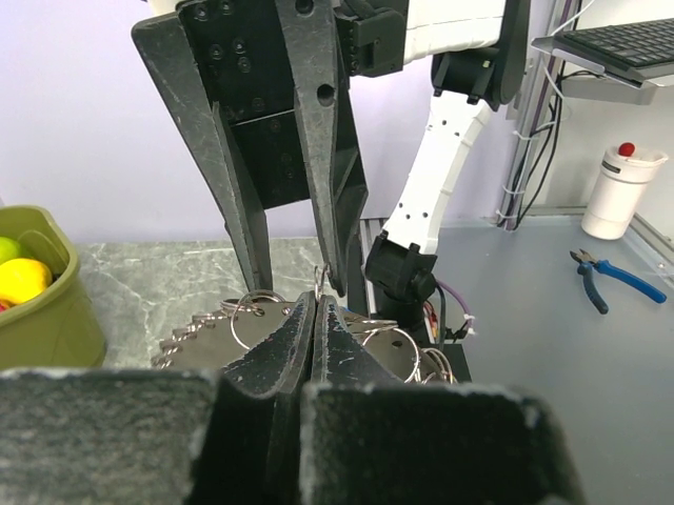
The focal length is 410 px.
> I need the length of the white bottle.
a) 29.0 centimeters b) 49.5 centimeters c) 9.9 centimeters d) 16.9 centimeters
d
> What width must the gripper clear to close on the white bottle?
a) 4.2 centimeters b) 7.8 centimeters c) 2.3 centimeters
b
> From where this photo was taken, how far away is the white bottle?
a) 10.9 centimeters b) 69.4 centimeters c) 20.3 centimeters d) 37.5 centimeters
b
